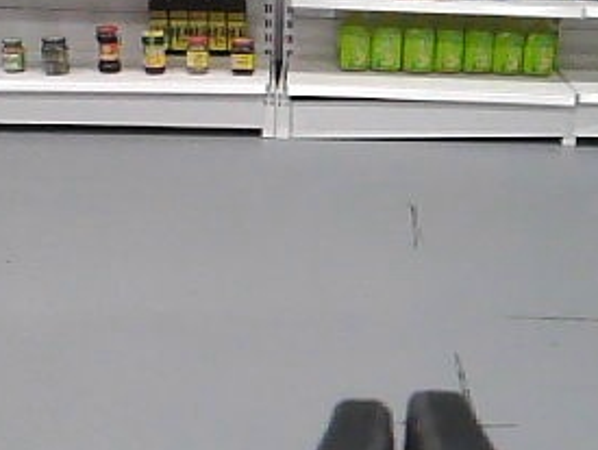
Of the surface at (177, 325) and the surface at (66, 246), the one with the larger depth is the surface at (66, 246).
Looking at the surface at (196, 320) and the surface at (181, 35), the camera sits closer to the surface at (196, 320).
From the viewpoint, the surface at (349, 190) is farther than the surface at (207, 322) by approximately 0.68 m.
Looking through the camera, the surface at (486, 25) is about 3.28 m away.
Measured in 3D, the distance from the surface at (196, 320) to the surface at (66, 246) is 0.46 m.
